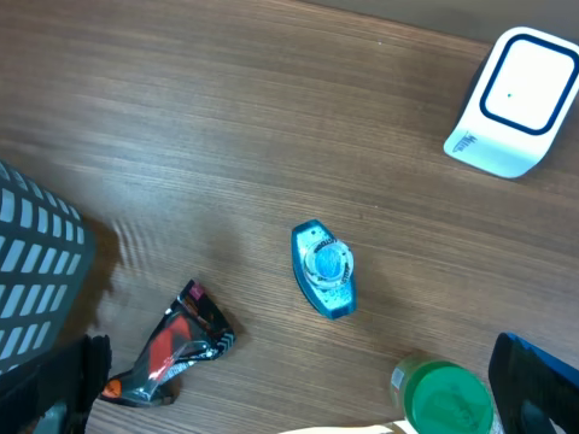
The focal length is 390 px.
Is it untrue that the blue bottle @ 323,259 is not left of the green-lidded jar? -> yes
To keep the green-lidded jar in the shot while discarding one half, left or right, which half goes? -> left
